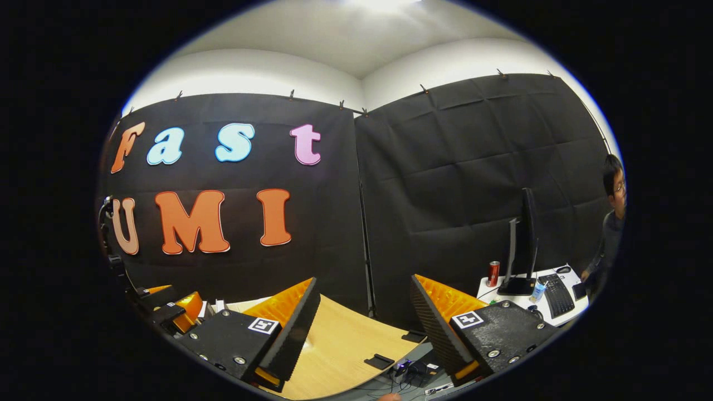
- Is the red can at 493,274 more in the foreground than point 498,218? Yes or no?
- Yes
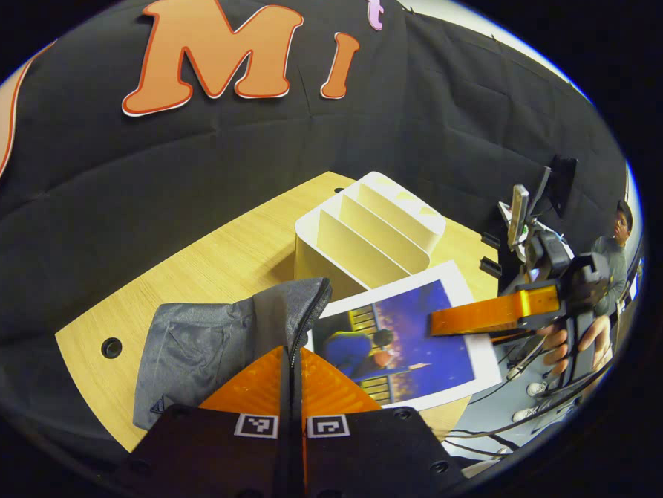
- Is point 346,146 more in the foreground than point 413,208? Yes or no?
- No
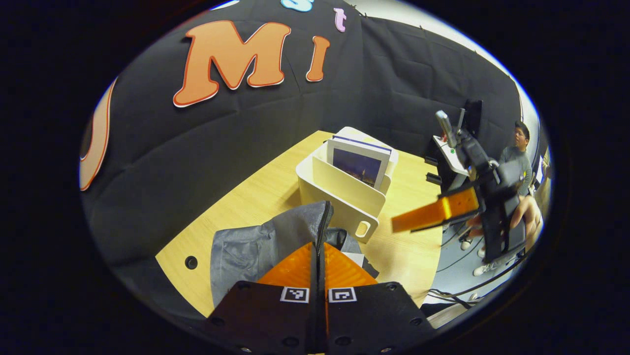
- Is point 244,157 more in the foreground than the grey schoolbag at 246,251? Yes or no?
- No
